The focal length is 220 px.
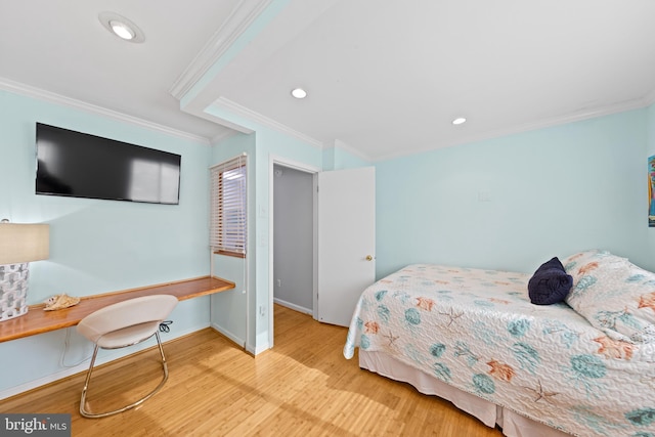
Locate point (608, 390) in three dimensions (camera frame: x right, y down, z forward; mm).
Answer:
(1421, 870, 1125)

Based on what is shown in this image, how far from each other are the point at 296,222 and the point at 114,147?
2.23m

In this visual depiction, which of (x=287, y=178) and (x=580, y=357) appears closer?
(x=580, y=357)

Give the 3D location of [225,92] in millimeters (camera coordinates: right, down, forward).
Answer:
(-791, -978, 1728)

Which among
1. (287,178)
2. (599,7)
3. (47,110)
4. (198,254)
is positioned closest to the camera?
(599,7)

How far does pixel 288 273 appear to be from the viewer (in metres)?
3.67

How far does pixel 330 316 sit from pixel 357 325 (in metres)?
1.01

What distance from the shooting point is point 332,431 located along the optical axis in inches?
56.7

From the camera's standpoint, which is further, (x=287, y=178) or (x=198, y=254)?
(x=287, y=178)

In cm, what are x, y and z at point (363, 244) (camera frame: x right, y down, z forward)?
(46, 32, 279)

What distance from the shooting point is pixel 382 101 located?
203 centimetres

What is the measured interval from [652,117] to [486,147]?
46.8 inches

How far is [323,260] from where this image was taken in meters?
2.98

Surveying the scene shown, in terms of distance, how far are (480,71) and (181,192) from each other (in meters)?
3.16

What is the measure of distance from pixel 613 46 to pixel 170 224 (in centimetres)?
401

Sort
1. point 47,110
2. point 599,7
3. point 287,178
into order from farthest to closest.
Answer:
point 287,178 → point 47,110 → point 599,7

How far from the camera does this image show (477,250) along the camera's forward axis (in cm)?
280

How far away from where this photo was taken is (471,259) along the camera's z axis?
9.29 feet

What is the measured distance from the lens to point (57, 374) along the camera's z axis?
6.17 feet

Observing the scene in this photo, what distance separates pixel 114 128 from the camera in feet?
7.24

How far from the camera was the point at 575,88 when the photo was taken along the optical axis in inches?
72.9

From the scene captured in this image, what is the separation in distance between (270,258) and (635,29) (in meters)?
3.08
